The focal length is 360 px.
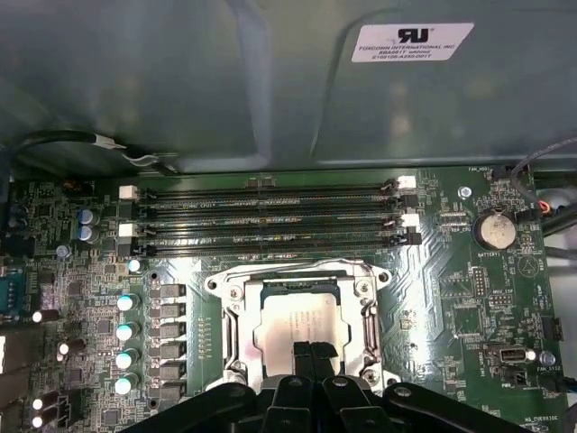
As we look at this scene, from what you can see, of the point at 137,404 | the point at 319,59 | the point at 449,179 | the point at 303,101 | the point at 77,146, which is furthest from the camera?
the point at 449,179

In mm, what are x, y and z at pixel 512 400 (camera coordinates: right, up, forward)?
(122, -97, 191)

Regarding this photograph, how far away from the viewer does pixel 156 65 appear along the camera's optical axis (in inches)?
4.32

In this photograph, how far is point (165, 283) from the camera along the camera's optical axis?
195 mm

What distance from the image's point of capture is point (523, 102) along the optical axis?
5.45 inches

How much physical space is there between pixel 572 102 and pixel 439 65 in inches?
2.78

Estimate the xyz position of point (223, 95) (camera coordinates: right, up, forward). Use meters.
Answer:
(-0.023, 0.045, 0.129)

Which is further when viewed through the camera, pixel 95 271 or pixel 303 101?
pixel 95 271

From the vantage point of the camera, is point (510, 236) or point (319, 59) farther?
point (510, 236)

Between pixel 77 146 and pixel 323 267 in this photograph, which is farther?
pixel 323 267

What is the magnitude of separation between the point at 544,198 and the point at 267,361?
0.20m

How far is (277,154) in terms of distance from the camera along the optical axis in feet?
0.61

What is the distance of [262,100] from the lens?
0.13m

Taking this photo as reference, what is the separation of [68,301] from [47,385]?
43mm

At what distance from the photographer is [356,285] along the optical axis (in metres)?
0.19

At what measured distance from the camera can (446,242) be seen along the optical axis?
0.666 ft

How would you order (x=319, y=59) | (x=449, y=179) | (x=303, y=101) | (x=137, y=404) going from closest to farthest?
(x=319, y=59) → (x=303, y=101) → (x=137, y=404) → (x=449, y=179)

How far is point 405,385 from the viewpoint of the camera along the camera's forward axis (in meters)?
0.11

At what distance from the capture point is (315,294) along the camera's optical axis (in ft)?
0.62

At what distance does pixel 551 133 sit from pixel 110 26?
0.19m

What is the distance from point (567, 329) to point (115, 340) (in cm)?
26.0

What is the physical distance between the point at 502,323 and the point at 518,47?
0.15 m

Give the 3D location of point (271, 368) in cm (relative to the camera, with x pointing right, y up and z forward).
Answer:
(-0.7, -7.6, 18.3)
